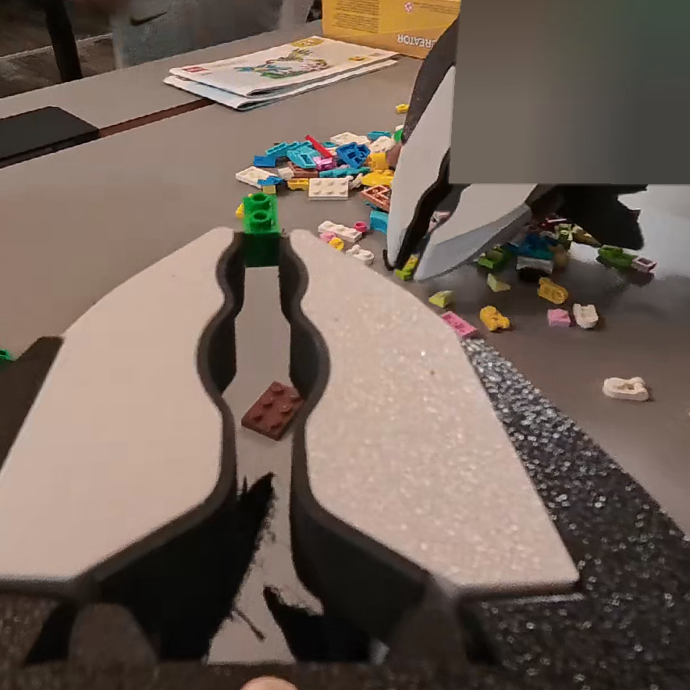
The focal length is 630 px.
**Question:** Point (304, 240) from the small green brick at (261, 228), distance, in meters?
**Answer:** 0.017 meters

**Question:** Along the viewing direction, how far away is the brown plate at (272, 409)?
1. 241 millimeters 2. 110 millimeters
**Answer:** 1. 241 millimeters

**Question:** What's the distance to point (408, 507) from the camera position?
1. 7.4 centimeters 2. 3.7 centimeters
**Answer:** 1. 7.4 centimeters

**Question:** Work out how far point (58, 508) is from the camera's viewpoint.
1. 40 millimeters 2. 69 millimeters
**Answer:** 2. 69 millimeters

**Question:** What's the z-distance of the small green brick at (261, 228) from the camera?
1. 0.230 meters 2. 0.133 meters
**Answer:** 2. 0.133 meters

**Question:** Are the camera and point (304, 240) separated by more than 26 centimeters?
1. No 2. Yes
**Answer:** 1. No

